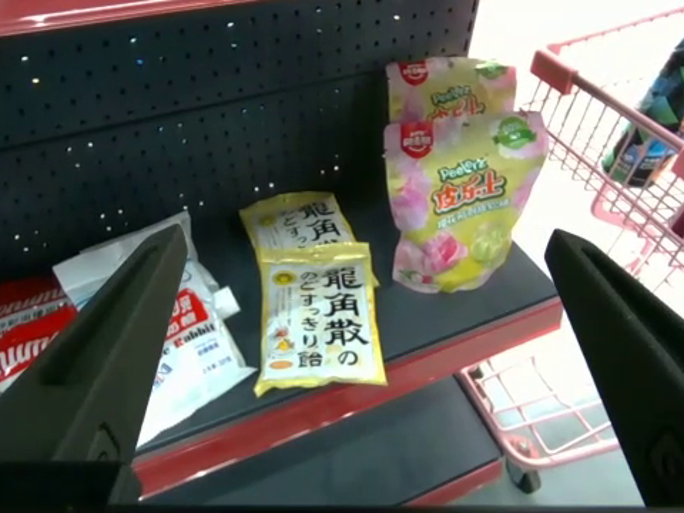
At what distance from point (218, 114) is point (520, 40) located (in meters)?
0.413

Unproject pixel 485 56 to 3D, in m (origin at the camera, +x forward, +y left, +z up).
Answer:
(0.639, -0.192, 0.270)

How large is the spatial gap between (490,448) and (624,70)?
628 mm

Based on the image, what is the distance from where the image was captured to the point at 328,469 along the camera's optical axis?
30.90 inches

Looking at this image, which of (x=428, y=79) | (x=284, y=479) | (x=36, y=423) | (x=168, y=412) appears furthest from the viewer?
(x=284, y=479)

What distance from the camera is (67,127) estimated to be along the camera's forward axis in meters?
0.480

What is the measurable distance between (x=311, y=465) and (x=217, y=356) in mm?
421

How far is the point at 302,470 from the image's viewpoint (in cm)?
78.1

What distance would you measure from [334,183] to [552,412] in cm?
61.8

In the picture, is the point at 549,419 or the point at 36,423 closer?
the point at 36,423

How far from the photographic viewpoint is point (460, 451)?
2.667 ft

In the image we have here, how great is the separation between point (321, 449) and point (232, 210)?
44.9cm

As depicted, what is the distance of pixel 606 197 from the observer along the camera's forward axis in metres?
0.533

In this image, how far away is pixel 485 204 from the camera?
500 mm

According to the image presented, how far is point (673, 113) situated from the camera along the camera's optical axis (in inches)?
19.55

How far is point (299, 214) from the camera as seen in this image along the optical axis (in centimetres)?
61.8

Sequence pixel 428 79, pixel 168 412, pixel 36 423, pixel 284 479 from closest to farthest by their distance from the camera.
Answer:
pixel 36 423
pixel 168 412
pixel 428 79
pixel 284 479

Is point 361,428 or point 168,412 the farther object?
point 361,428

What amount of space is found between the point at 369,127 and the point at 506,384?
23.83 inches

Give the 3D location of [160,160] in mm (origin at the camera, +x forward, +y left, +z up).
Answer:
(545, 215, 112)

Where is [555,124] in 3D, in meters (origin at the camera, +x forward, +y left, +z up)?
(0.591, -0.265, 0.164)

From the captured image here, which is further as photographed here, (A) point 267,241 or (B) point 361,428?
(B) point 361,428

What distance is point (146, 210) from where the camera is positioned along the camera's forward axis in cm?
57.9
